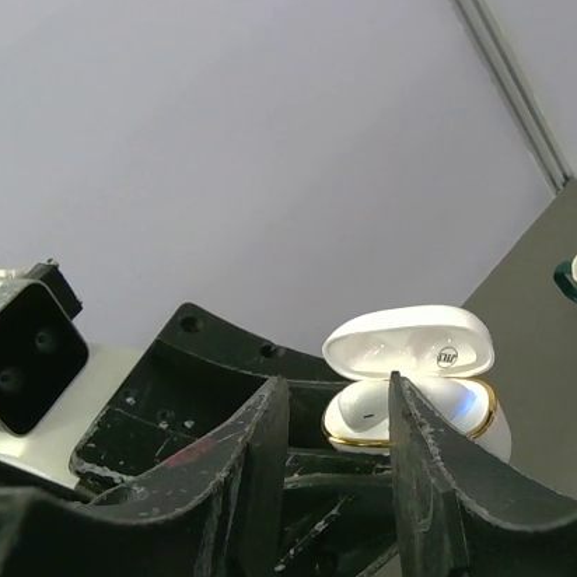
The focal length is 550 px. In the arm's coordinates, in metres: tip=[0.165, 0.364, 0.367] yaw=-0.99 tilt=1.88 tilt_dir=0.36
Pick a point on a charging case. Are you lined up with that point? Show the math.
Charging case: at (427, 343)
Spot straight below the gripper: (375, 429)
Error right in the image ~ 0.024 m
Error up in the image ~ 0.011 m
Image right, in the arm's axes = (cos(yaw), sin(yaw)) = (cos(-0.99), sin(-0.99)) = (0.549, -0.836)
Image up, in the arm's axes = (-sin(yaw), cos(yaw)) = (0.836, 0.549)
Move = error right * image right + error up * image up = 0.024 * (0.549, -0.836) + 0.011 * (0.836, 0.549) = (0.022, -0.014) m
Goal = tip + move = (0.165, 0.364) + (0.022, -0.014) = (0.187, 0.350) m
Distance to move = sqrt(0.022**2 + (-0.014)**2) = 0.026 m
Lined up (within 0.02 m)? 0.026 >= 0.02, so no
